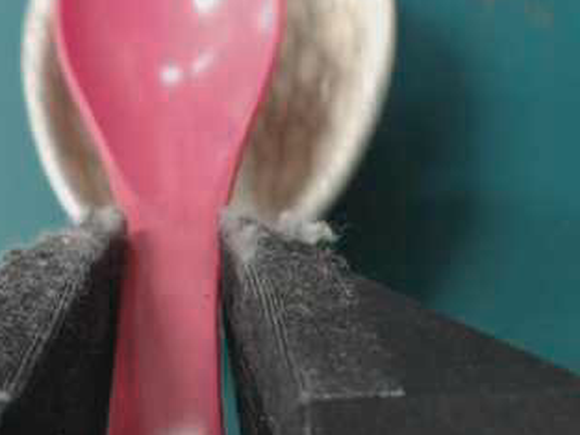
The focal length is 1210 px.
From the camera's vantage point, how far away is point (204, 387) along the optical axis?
154mm

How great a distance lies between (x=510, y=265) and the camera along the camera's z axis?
20.8 cm

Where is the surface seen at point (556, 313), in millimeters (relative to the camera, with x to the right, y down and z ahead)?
(44, 16, 203)

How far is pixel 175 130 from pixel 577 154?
7.8 centimetres

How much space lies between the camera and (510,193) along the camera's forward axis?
8.45 inches

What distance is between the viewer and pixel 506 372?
98 millimetres

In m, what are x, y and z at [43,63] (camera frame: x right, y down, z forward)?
(-0.041, -0.026, 0.199)

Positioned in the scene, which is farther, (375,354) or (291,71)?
(291,71)

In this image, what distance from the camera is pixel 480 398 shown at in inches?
3.57

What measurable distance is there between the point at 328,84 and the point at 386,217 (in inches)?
1.10

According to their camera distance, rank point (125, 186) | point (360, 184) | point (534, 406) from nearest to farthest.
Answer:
1. point (534, 406)
2. point (125, 186)
3. point (360, 184)

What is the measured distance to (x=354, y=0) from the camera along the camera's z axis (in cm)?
20.3

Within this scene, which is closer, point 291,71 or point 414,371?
point 414,371

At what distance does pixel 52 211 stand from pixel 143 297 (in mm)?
65

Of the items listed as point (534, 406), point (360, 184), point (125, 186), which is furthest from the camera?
point (360, 184)

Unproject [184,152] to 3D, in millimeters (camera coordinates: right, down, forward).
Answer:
(-16, -10, 176)

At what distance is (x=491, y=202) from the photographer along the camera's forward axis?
0.702 feet

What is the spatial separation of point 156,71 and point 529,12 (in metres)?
0.084

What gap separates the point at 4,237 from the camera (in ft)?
0.715

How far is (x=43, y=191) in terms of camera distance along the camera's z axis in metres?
0.223

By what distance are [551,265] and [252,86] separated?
0.204 feet

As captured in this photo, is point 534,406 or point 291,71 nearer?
point 534,406
